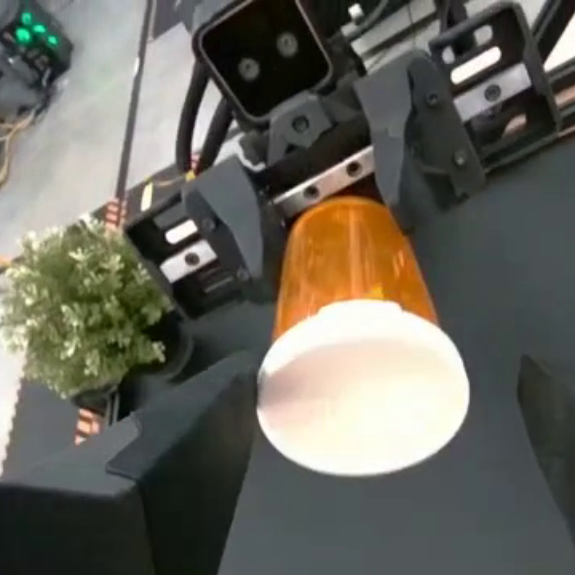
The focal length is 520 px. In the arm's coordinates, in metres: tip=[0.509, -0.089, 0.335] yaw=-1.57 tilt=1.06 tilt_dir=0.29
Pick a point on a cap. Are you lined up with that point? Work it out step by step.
Cap: at (364, 393)
Spot straight below the gripper: (387, 383)
Offset right in the picture ≈ -0.005 m
Offset up in the picture ≈ -0.002 m
Picture right, in the arm's axes = (cos(yaw), sin(yaw)) = (cos(-1.57), sin(-1.57)) = (0.001, -1.000)
Picture up, in the arm's axes = (-sin(yaw), cos(yaw)) = (1.000, 0.001)
Move = offset right * picture right + offset up * picture up = -0.005 * (0.001, -1.000) + (-0.002) * (1.000, 0.001) = (-0.002, 0.005) m
New position = tip + move = (0.509, -0.089) + (-0.002, 0.005) = (0.507, -0.084) m
Length of the move = sqrt((-0.002)^2 + 0.005^2) = 0.005 m
Lined up (within 0.02 m)? 0.005 < 0.02, so yes
